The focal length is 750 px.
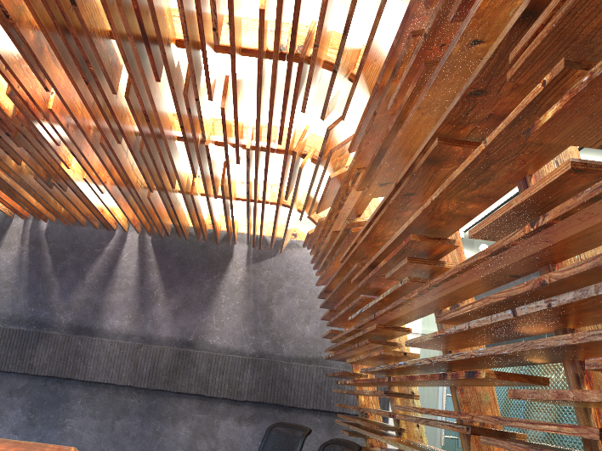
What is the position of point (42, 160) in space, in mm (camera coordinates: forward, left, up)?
(5886, 2059, 520)

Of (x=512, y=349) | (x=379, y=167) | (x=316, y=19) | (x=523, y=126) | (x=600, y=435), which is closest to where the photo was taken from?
(x=600, y=435)

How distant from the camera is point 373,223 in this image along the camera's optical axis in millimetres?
3943

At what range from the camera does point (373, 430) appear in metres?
5.67

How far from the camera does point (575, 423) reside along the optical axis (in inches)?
170

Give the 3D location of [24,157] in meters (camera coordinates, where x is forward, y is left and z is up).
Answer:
(5.82, 2.19, 0.53)

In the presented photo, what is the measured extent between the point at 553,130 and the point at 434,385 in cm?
218

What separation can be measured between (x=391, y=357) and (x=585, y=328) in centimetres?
223

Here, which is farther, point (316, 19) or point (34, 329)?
point (34, 329)

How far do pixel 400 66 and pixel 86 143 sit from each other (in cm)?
330

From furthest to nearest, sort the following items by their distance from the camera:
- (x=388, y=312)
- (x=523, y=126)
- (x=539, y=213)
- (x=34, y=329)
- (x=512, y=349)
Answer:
(x=34, y=329), (x=388, y=312), (x=512, y=349), (x=539, y=213), (x=523, y=126)

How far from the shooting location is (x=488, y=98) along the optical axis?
89.2 inches

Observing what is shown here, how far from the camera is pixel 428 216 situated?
2.96m

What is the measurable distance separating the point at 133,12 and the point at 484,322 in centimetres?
209

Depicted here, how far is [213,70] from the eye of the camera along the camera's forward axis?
3963 millimetres

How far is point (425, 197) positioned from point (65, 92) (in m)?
2.31

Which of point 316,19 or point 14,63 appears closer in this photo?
point 14,63

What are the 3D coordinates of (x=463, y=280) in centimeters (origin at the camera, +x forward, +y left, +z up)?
(272, -58, -19)

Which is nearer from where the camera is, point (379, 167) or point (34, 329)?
point (379, 167)

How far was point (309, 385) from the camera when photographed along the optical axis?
27.3 feet

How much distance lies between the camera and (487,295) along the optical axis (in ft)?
20.1

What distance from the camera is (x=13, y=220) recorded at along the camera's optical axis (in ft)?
27.8

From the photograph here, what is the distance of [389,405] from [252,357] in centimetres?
155
